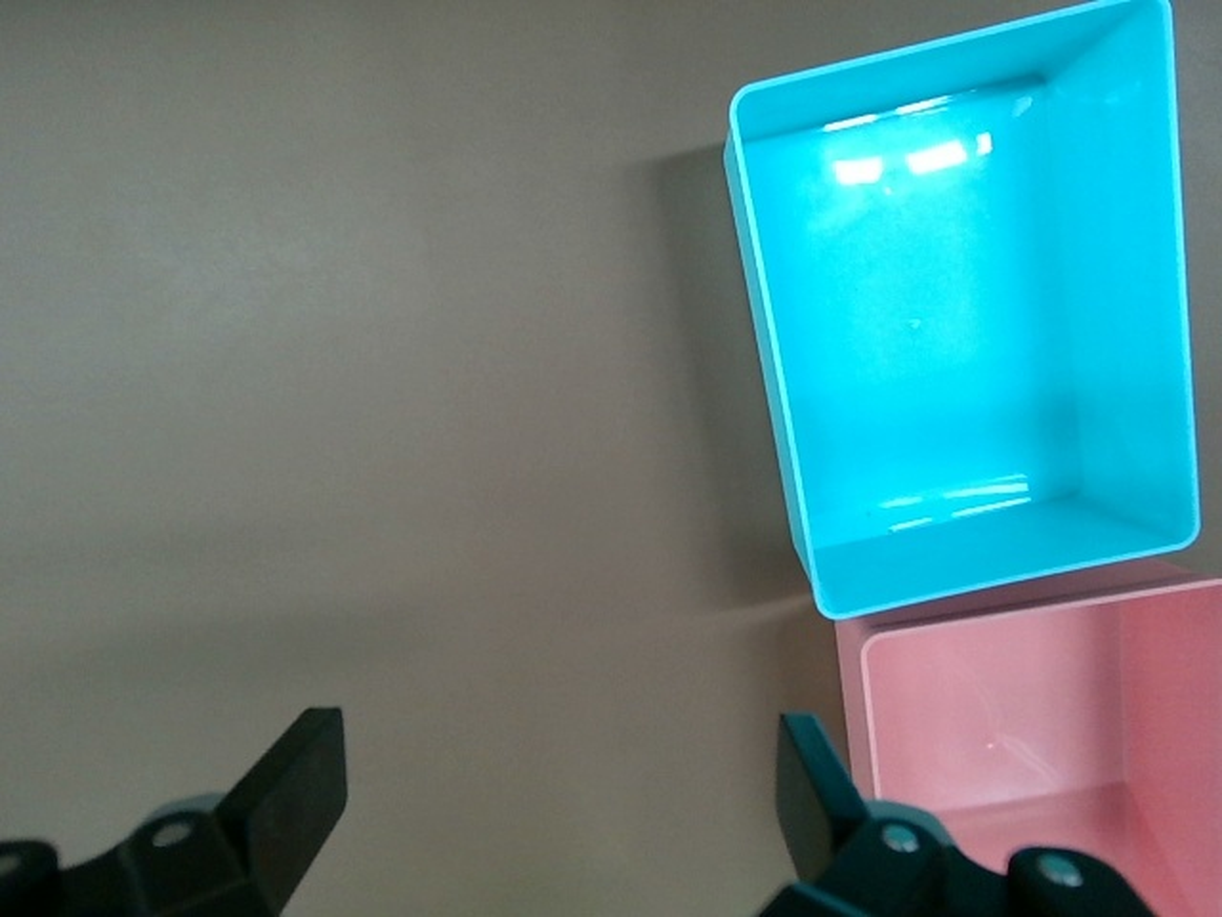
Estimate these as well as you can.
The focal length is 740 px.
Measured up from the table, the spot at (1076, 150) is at 0.9in.
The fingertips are 15.0in off the table.
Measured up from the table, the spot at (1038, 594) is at 3.1in.
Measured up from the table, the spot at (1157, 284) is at 3.4in.
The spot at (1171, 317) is 3.8in above the table.
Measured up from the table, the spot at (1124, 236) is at 2.4in.
